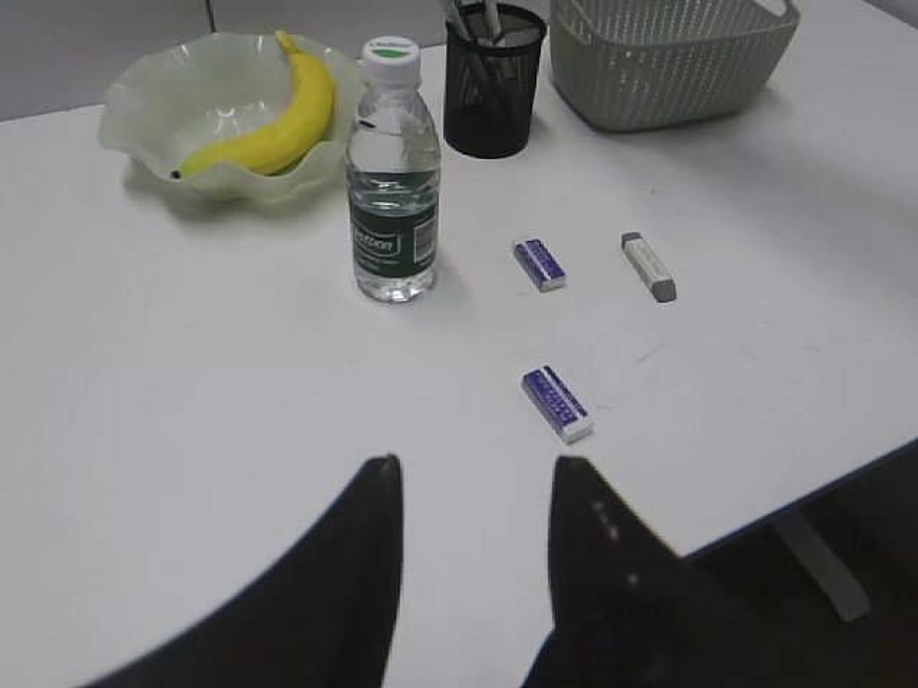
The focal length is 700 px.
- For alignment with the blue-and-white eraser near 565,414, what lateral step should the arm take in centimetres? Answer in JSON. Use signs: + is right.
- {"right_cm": 6.0}
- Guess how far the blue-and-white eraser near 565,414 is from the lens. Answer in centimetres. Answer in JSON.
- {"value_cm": 41.9}
